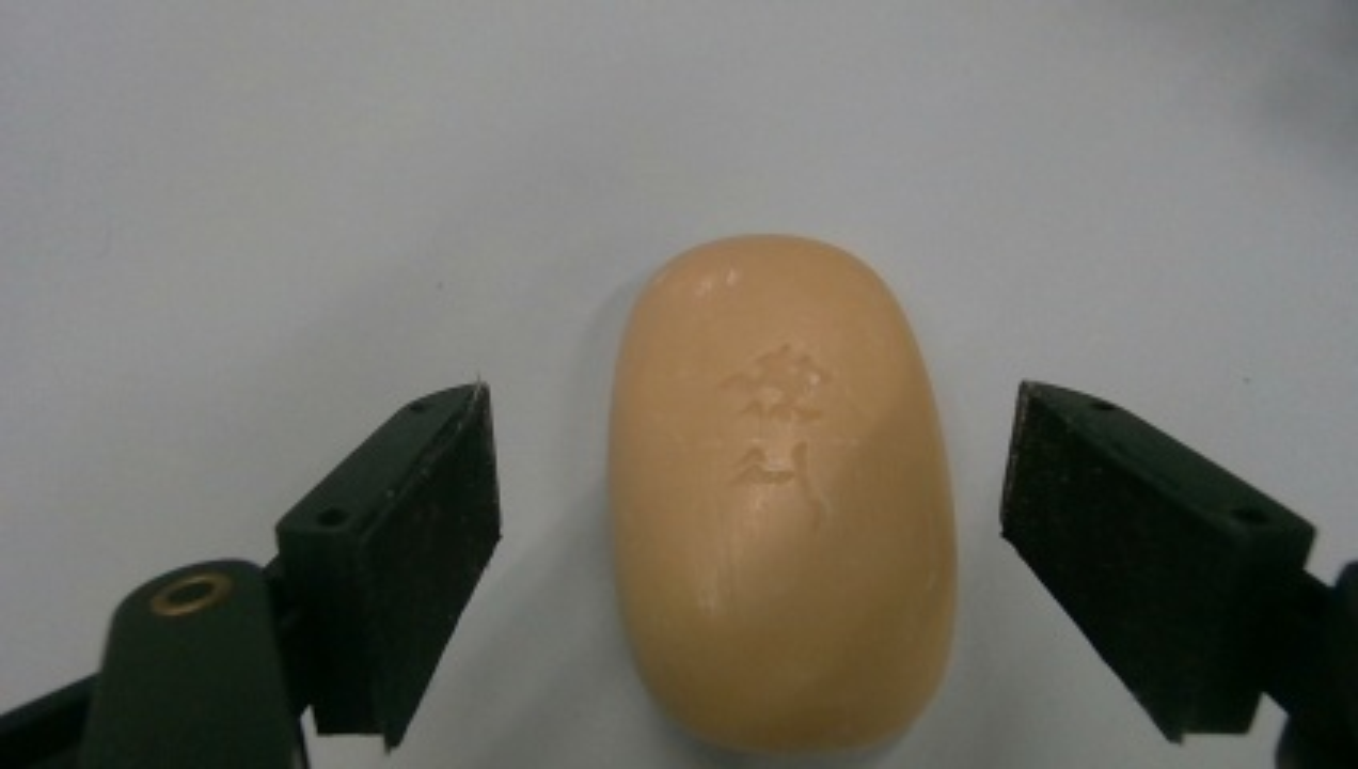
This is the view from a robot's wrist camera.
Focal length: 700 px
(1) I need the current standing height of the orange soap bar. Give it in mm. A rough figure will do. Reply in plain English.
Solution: The orange soap bar stands 25 mm high.
